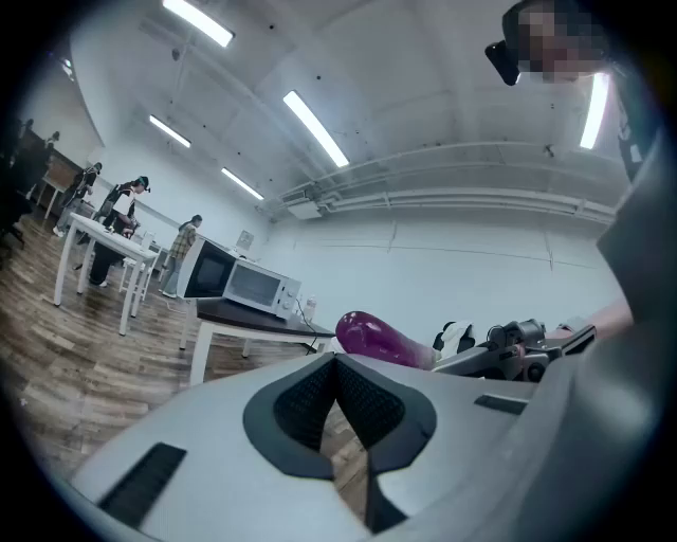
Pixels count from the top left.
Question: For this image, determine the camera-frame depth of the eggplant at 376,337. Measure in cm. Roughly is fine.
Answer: 13 centimeters or so.

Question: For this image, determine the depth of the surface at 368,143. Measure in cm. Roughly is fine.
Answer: 225 centimeters or so.

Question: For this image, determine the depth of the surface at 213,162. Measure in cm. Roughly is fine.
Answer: 315 centimeters or so.

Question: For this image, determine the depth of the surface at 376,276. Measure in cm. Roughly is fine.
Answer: 262 centimeters or so.

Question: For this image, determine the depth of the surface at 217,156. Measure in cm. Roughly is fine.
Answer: 299 centimeters or so.

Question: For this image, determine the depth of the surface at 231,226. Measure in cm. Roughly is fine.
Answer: 419 centimeters or so.

